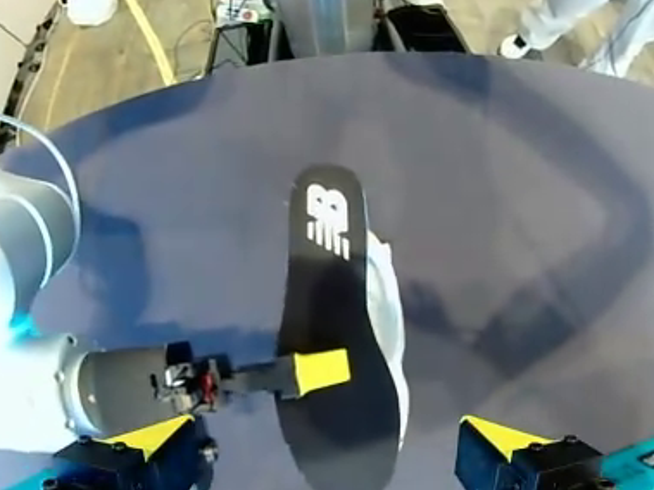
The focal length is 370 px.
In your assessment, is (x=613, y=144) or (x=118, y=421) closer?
(x=118, y=421)

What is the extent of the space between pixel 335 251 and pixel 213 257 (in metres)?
0.259

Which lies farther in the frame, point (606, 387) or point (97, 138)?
point (97, 138)

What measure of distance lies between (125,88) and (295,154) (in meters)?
1.481

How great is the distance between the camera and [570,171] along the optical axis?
0.448 meters

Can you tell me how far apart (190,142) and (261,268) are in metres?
0.221

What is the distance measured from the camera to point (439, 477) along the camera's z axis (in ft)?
1.296

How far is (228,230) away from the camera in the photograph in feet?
1.546

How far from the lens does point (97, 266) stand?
481 mm

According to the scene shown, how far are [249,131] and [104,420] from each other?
41.1cm

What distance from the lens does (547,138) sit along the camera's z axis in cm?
45.9

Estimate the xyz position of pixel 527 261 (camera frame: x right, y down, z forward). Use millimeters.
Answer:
(265, 16, 433)

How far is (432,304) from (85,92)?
195.1 centimetres

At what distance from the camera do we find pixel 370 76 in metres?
0.494

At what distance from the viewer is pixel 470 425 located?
8.5 centimetres

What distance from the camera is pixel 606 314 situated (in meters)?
0.410

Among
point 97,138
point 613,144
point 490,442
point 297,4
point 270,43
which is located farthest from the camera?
point 270,43

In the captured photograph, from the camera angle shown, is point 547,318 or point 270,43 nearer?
point 547,318

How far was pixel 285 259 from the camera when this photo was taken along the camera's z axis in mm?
458

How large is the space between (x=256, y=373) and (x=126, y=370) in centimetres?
8.8

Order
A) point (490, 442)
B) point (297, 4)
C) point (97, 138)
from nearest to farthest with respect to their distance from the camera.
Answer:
point (490, 442), point (97, 138), point (297, 4)

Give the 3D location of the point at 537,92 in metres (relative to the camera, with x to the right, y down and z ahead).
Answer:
(0.328, -0.251, 0.473)

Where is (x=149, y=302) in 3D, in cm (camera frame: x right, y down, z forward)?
(-25.0, 7.6, 46.5)
